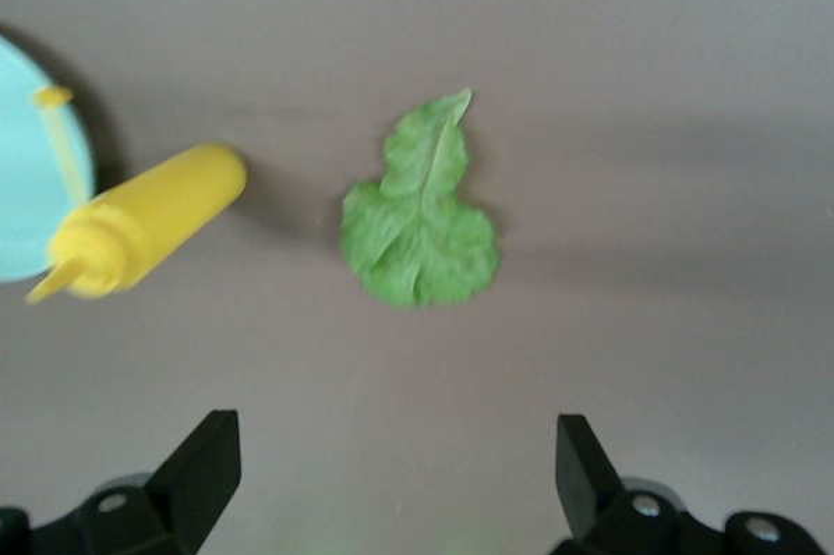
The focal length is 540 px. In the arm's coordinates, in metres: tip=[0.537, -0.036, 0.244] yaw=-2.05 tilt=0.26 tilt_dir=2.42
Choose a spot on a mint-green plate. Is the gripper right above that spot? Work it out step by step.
Mint-green plate: pixel (31, 202)
Spot straight below the gripper: (439, 196)
Gap right in the image ≈ -0.317 m
Gap up in the image ≈ -0.012 m
Image right, in the arm's axes = (cos(yaw), sin(yaw)) = (cos(-2.05), sin(-2.05)) = (-0.461, -0.887)
Image up, in the arm's axes = (-sin(yaw), cos(yaw)) = (0.887, -0.461)
Move = gap right × image right + gap up × image up = -0.317 × (-0.461, -0.887) + (-0.012) × (0.887, -0.461) = (0.135, 0.287) m
Goal = tip + move = (0.537, -0.036) + (0.135, 0.287) = (0.672, 0.251) m
Distance to move = √(0.135² + 0.287²) = 0.317 m
Lined up (within 0.02 m)? 0.317 ≥ 0.02, so no
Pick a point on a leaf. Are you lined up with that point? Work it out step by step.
Leaf: pixel (421, 248)
Spot straight below the gripper: (439, 196)
Gap right in the image ≈ -0.015 m
Gap up in the image ≈ -0.044 m
Image right, in the arm's axes = (cos(yaw), sin(yaw)) = (cos(-2.05), sin(-2.05)) = (-0.461, -0.887)
Image up, in the arm's axes = (-sin(yaw), cos(yaw)) = (0.887, -0.461)
Move = gap right × image right + gap up × image up = -0.015 × (-0.461, -0.887) + (-0.044) × (0.887, -0.461) = (-0.032, 0.034) m
Goal = tip + move = (0.537, -0.036) + (-0.032, 0.034) = (0.505, -0.002) m
Distance to move = √((-0.032)² + 0.034²) = 0.047 m
Lined up (within 0.02 m)? 0.047 ≥ 0.02, so no
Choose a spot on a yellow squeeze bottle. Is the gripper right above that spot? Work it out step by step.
Yellow squeeze bottle: pixel (115, 237)
Spot straight below the gripper: (439, 196)
Gap right in the image ≈ -0.155 m
Gap up in the image ≈ 0.018 m, ignoring height (the point only appears below the landing spot because of the viewpoint)
Image right, in the arm's axes = (cos(yaw), sin(yaw)) = (cos(-2.05), sin(-2.05)) = (-0.461, -0.887)
Image up, in the arm's axes = (-sin(yaw), cos(yaw)) = (0.887, -0.461)
Move = gap right × image right + gap up × image up = -0.155 × (-0.461, -0.887) + 0.018 × (0.887, -0.461) = (0.087, 0.129) m
Goal = tip + move = (0.537, -0.036) + (0.087, 0.129) = (0.624, 0.093) m
Distance to move = √(0.087² + 0.129²) = 0.156 m
Lined up (within 0.02 m)? 0.156 ≥ 0.02, so no
